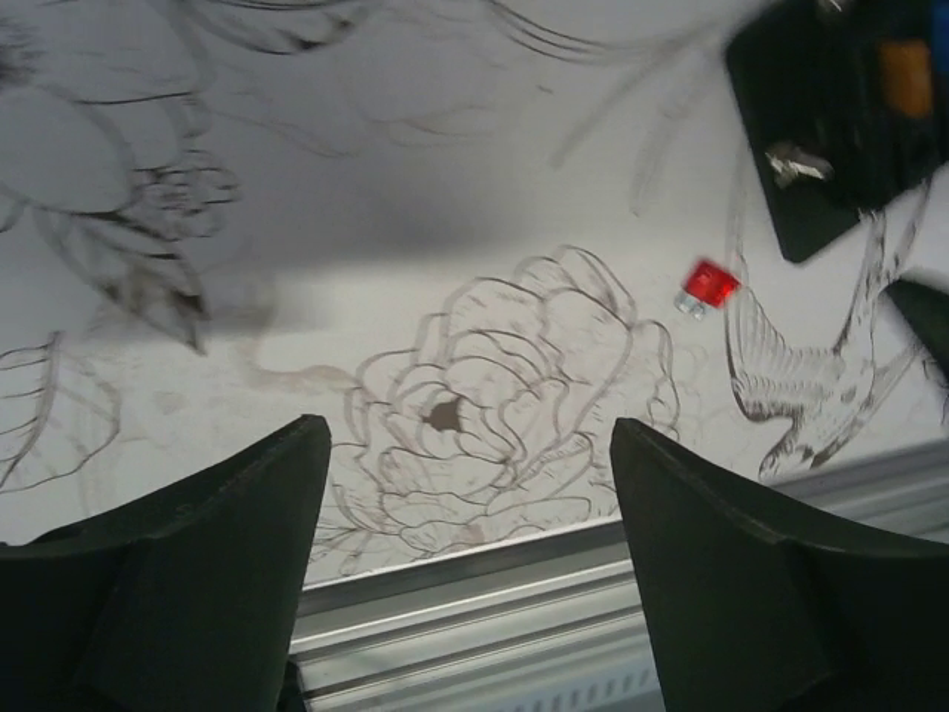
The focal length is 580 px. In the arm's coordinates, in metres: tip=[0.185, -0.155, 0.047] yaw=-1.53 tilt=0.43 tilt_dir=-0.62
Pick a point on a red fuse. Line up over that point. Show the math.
Red fuse: at (709, 285)
Spot straight below the gripper: (417, 344)
Offset right in the picture ~ 0.104 m
Offset up in the picture ~ 0.009 m
Picture right, in the arm's axes = (cos(yaw), sin(yaw)) = (cos(-1.53), sin(-1.53)) = (0.041, -0.999)
Picture up, in the arm's axes = (-sin(yaw), cos(yaw)) = (0.999, 0.041)
Move = offset right * picture right + offset up * picture up = 0.104 * (0.041, -0.999) + 0.009 * (0.999, 0.041) = (0.013, -0.104) m
Goal = tip + move = (0.185, -0.155) + (0.013, -0.104) = (0.198, -0.259) m
Distance to move = sqrt(0.013**2 + (-0.104)**2) = 0.105 m
Lined up to begin with (within 0.02 m)? 0.105 >= 0.02, so no
